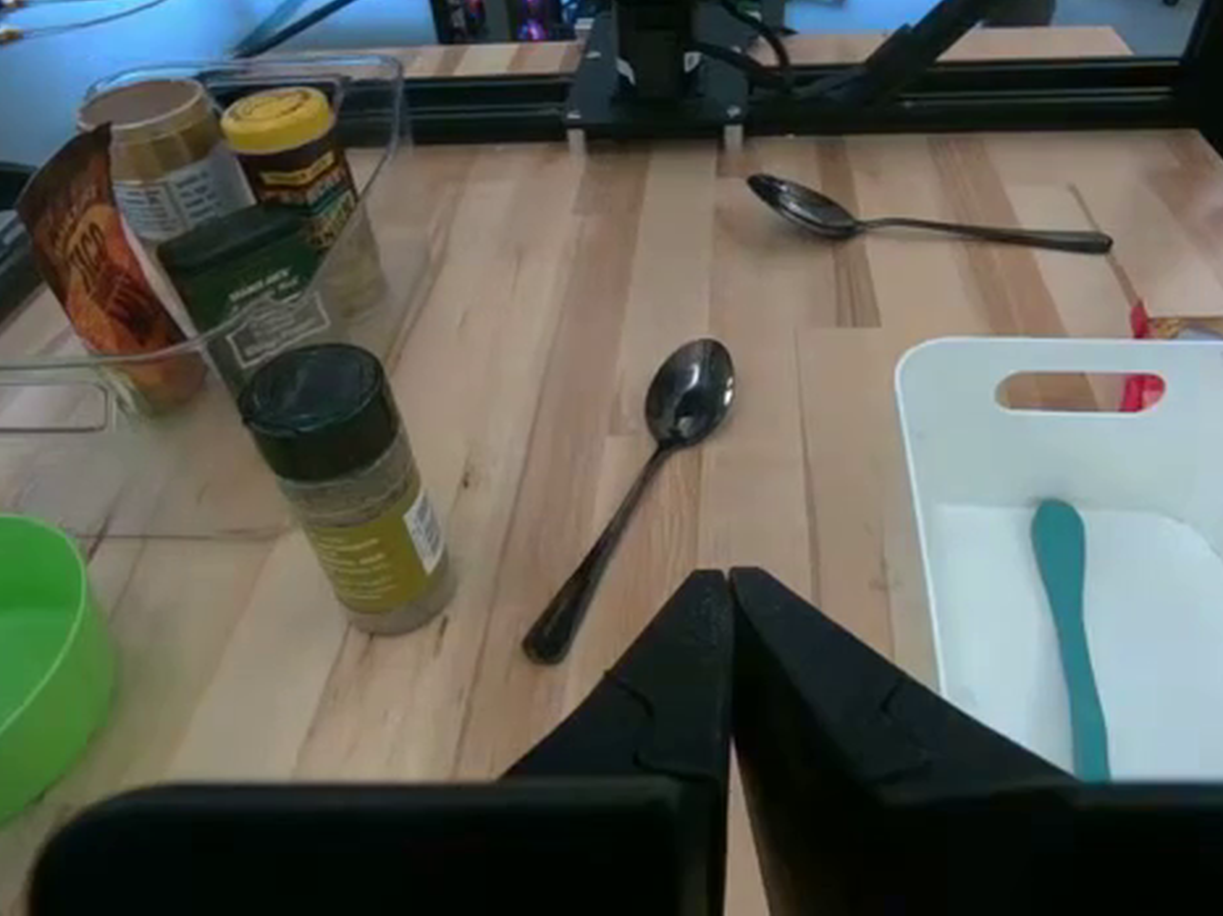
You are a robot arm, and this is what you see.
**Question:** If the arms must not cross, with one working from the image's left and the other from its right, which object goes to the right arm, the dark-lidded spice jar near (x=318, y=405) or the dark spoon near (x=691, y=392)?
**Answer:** the dark spoon

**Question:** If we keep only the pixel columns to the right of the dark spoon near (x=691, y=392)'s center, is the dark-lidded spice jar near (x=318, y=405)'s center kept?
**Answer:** no

